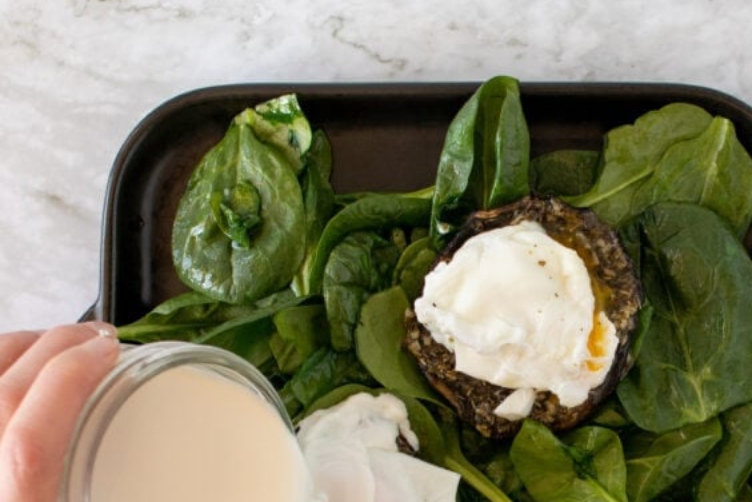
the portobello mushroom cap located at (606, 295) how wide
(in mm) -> Approximately 82 millimetres.
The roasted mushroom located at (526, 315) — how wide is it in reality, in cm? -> Approximately 8.0 centimetres.
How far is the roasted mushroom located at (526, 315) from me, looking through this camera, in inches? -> Approximately 23.5 inches.
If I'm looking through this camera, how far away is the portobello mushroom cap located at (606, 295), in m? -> Approximately 0.607 metres.
